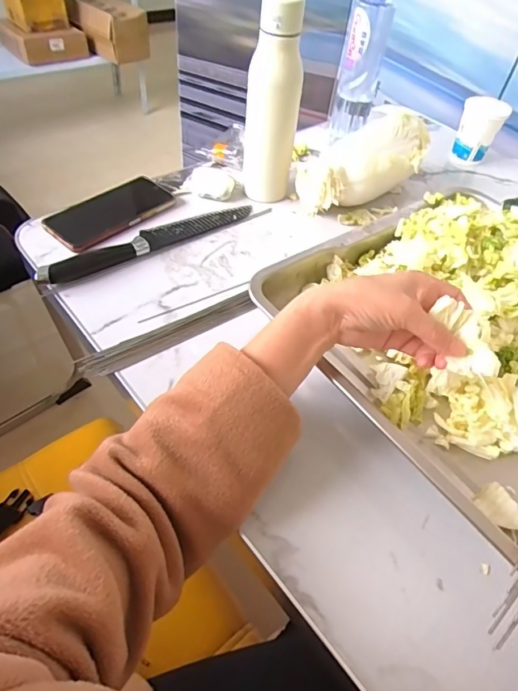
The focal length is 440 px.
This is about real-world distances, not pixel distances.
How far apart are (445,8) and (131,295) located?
0.95 meters

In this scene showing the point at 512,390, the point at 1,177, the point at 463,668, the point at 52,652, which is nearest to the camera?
the point at 52,652

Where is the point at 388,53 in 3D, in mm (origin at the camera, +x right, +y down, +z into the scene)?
(305, -686, 1043)

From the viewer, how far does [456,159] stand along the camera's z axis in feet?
2.62

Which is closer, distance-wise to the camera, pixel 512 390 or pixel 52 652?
pixel 52 652

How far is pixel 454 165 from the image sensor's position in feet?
2.63

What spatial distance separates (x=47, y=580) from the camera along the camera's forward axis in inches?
9.08

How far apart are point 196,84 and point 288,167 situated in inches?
26.25

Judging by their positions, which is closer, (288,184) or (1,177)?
(288,184)

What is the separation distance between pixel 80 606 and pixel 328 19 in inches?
48.90

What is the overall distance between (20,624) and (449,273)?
487mm

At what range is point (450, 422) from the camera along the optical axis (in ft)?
1.36

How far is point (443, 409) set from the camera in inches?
17.12

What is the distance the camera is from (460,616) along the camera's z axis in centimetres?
31.8

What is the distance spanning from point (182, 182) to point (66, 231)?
197 millimetres

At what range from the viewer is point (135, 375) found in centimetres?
44.0

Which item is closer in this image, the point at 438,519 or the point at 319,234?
the point at 438,519

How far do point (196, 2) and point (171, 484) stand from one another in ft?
3.61

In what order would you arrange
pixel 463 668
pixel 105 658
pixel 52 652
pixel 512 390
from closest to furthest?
pixel 52 652 → pixel 105 658 → pixel 463 668 → pixel 512 390

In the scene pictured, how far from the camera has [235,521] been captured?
0.33 metres

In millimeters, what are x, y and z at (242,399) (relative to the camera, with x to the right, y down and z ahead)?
(-12, 39, 324)

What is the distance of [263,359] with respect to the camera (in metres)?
0.35

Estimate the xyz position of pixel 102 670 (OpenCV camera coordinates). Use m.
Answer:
(-0.079, 0.163, 0.223)
